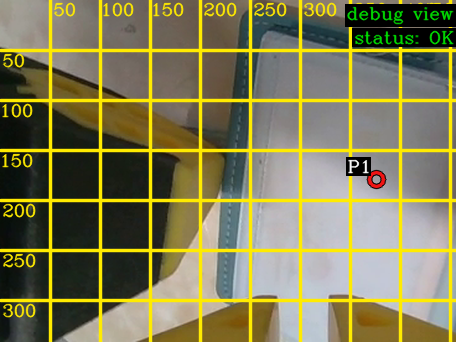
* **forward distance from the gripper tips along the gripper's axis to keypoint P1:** 3.9 centimetres
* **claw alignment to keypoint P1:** 1.9 centimetres right, then 0.7 centimetres up
